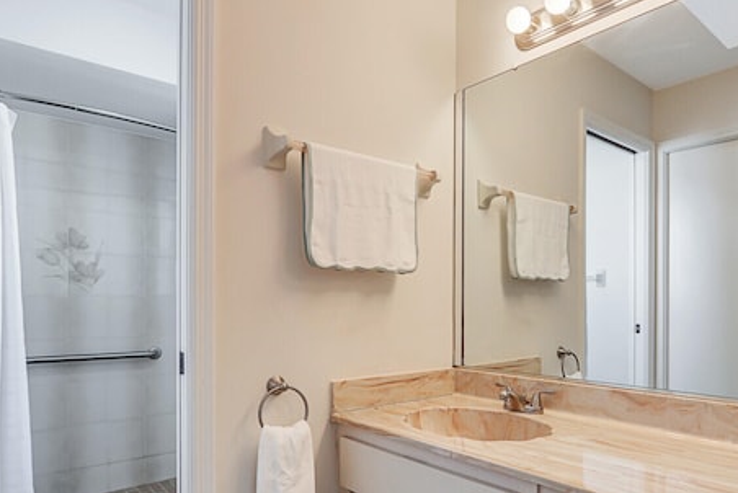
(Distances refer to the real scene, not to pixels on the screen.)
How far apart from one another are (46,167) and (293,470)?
2.11m

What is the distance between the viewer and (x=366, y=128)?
5.52ft

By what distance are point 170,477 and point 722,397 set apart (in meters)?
2.76

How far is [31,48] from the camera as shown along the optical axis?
2016mm

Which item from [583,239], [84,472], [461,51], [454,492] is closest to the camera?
[454,492]

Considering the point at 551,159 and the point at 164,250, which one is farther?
the point at 164,250

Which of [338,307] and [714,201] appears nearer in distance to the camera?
[714,201]

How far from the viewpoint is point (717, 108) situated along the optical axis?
1265 millimetres

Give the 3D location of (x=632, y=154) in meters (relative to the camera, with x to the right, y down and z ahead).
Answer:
(0.76, -0.26, 1.45)

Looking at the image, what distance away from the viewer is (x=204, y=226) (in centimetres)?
136

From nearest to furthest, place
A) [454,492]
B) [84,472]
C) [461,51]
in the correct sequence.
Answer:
1. [454,492]
2. [461,51]
3. [84,472]

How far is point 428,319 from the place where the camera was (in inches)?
71.1

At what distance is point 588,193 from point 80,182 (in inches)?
95.7

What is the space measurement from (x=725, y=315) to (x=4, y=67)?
2.65 m

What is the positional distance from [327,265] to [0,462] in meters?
1.67

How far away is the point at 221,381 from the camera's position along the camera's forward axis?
4.47 ft

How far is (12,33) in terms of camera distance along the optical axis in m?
1.98

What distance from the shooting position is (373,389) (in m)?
1.62

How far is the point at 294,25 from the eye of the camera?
5.10ft

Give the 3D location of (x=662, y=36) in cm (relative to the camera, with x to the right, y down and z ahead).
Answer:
(81, -57, 139)

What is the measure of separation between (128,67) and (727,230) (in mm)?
2212

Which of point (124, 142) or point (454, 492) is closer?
point (454, 492)

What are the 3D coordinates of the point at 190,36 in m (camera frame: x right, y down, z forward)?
(-0.45, -0.53, 1.40)
